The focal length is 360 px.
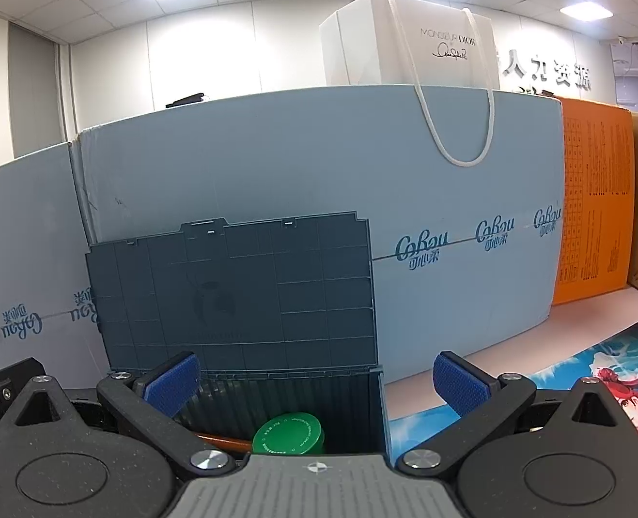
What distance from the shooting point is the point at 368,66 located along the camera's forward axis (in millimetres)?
285

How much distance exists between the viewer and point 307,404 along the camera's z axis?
0.791ft

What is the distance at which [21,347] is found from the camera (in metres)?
0.252

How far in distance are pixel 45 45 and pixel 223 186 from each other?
166.15 inches

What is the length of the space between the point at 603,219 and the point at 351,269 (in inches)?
17.36

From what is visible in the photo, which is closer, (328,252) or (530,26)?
(328,252)

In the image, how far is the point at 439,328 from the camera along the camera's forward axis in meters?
0.345

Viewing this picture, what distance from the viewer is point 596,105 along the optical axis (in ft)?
1.178

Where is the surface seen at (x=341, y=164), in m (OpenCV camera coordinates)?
(0.017, -0.072, 0.269)

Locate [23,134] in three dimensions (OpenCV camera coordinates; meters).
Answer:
(-2.665, -1.151, 2.312)

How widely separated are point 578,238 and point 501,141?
0.232 metres

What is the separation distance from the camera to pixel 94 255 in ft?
0.763

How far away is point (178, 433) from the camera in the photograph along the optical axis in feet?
0.210

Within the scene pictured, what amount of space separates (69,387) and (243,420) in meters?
0.192

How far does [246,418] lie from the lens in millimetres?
250

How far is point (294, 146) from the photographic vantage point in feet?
0.841

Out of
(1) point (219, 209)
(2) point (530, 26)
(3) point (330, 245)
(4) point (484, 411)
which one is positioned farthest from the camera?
(2) point (530, 26)

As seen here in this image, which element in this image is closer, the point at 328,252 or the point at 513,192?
the point at 328,252

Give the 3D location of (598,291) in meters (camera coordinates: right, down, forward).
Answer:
(0.432, 0.046, 0.436)

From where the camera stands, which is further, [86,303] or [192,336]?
[86,303]

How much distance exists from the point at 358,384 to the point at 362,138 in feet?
0.593

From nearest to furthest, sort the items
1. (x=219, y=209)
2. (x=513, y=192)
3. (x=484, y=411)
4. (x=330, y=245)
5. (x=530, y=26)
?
(x=484, y=411), (x=330, y=245), (x=219, y=209), (x=513, y=192), (x=530, y=26)

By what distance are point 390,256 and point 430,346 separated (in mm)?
116
